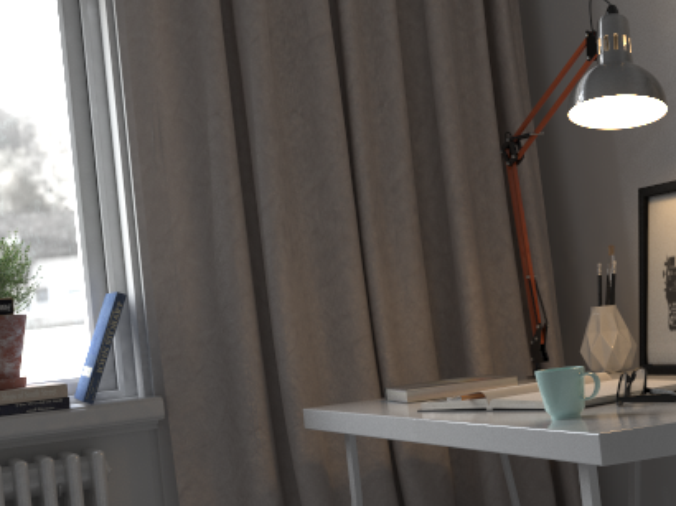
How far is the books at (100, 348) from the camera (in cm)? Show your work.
Edge pixels: (117, 292), (83, 402)
Real size ~ 22.6 cm
Size in the image = sqrt((117 - 83)**2 + (402 - 292)**2) = 115 px
Focal length ~ 1460 px
Depth = focal length * real size / size in the image = 1460 * 22.6 / 115 = 286.9 cm
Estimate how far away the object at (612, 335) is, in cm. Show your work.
Edge pixels: (610, 304), (610, 374)
Real size ~ 13.4 cm
Size in the image = 374 - 304 = 70 px
Depth = focal length * real size / size in the image = 1460 * 13.4 / 70 = 279.5 cm
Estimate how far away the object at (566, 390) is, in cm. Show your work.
Edge pixels: (538, 386), (598, 386)
Real size ~ 7.9 cm
Size in the image = 598 - 538 = 60 px
Depth = focal length * real size / size in the image = 1460 * 7.9 / 60 = 192.2 cm
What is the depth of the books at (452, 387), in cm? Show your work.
Edge pixels: (385, 397), (518, 380)
Real size ~ 24.0 cm
Size in the image = sqrt((518 - 385)**2 + (397 - 380)**2) = 134 px
Depth = focal length * real size / size in the image = 1460 * 24.0 / 134 = 261.5 cm
